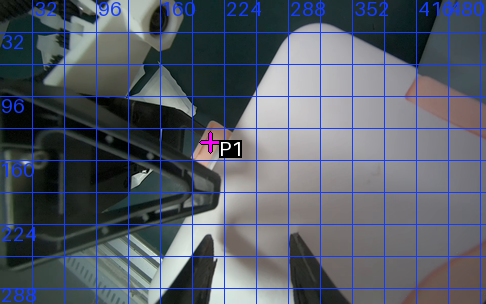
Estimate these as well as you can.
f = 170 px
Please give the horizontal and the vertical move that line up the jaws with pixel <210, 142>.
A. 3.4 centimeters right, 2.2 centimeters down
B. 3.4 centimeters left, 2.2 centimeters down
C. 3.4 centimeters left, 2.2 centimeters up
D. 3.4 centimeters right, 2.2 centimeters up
C. 3.4 centimeters left, 2.2 centimeters up
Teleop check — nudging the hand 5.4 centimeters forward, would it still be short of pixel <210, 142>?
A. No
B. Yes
B. Yes
